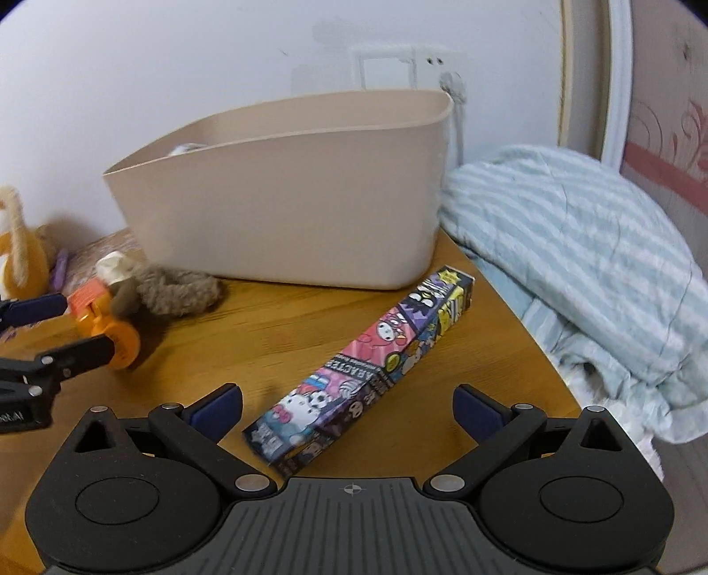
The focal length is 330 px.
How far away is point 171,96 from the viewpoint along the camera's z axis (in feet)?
1.054

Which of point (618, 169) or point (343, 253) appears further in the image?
point (618, 169)

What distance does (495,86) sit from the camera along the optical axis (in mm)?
407

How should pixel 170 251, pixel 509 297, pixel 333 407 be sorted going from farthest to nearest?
pixel 509 297
pixel 170 251
pixel 333 407

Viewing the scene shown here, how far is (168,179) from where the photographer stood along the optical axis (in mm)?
187

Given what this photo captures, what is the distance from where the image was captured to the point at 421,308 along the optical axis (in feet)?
0.596

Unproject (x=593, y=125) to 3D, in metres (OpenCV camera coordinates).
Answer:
(0.482, -0.369, 0.453)

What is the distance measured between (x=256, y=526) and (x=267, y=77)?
18.29 inches

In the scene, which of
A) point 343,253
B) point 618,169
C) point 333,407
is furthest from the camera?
point 618,169

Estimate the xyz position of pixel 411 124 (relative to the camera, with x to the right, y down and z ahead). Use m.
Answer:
(0.029, -0.091, 0.143)

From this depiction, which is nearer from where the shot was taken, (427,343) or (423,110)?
(427,343)

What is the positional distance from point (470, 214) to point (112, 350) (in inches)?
12.83

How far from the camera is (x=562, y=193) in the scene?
27.4cm

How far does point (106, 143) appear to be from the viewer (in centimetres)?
32.7

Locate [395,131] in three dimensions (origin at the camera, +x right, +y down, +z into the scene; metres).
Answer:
(0.020, -0.087, 0.144)

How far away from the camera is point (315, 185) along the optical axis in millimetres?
172

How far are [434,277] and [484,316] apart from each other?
0.147ft

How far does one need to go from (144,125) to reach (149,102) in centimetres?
3.4

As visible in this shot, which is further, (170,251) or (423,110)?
(423,110)

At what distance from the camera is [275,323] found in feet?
0.733

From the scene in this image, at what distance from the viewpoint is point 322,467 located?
0.480 feet

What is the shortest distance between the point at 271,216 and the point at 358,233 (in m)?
0.055

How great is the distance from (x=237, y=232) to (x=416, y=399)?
157mm
